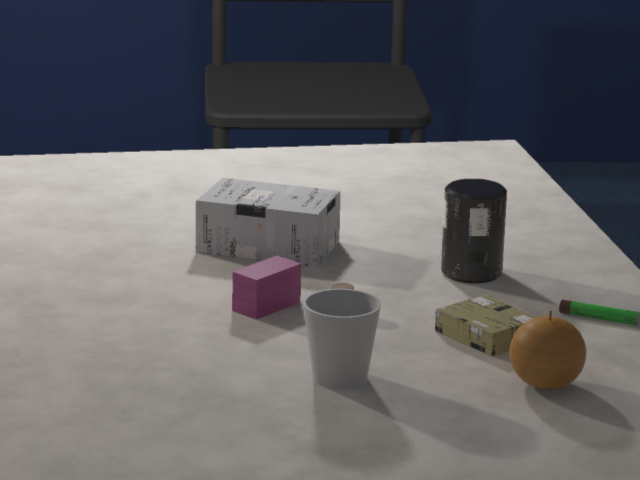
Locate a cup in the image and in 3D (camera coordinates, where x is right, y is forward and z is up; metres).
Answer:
[341, 335], at (0.022, 1.846, -0.096)

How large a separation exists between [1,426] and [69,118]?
9.747 ft

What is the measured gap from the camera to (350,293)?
190.9cm

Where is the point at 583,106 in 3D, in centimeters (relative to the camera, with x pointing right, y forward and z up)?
(68.7, 476.5, 34.8)

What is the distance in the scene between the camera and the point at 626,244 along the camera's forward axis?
4.216m

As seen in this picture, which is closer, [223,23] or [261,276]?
[261,276]

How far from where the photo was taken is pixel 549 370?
184.9 centimetres

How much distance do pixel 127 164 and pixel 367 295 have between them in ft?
2.547

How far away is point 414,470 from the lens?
5.601 feet

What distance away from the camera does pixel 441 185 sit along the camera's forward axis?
2.524m

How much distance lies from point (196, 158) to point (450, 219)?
0.578m

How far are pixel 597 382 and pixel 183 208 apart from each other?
714mm

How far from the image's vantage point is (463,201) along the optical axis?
2.136 metres

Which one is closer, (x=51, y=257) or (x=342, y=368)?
(x=342, y=368)

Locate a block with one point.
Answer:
(266, 287)

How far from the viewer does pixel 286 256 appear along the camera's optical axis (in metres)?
2.217

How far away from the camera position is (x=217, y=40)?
383.6 centimetres

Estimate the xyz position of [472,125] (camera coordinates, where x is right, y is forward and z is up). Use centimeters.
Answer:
(39.7, 476.3, 29.8)

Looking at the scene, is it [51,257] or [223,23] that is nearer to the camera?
[51,257]
